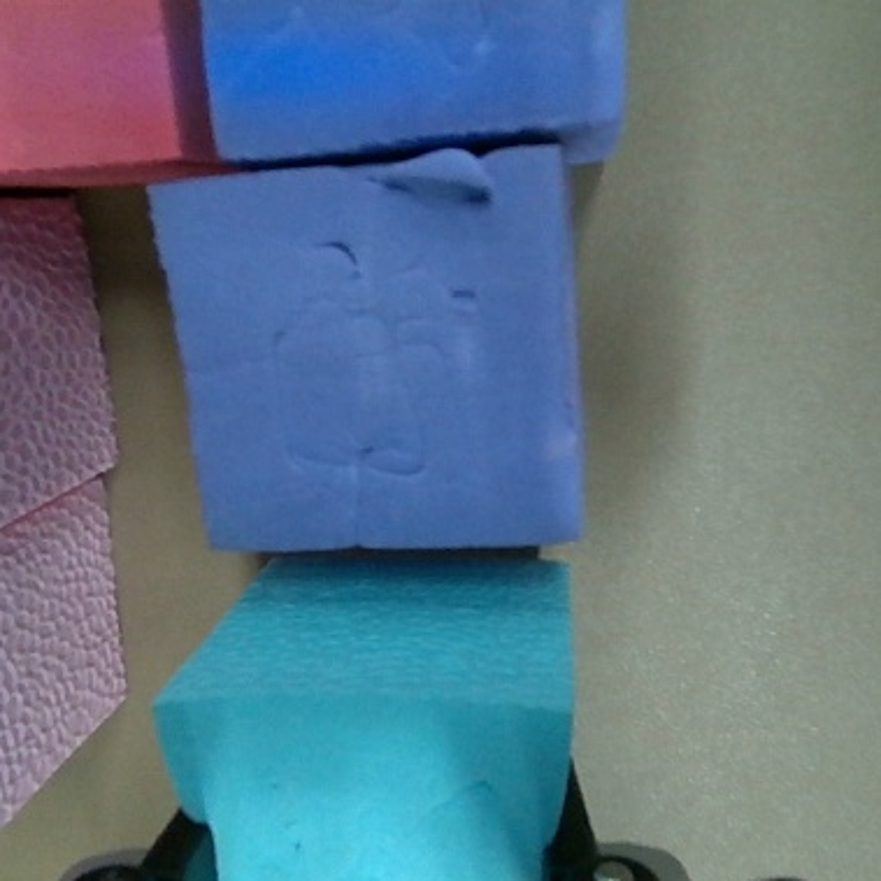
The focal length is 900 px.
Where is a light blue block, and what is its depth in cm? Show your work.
Location: (363, 29)
Endpoints: (203, 34), (624, 34)
Span in pixels = 624 - 203 = 421 px
Physical span ≈ 5.8 cm
Distance = focal length * physical span / span in pixels = 900 * 5.8 / 421 = 12.4 cm
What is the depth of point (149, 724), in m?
0.232
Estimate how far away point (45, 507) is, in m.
0.188
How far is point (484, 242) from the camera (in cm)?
12.8
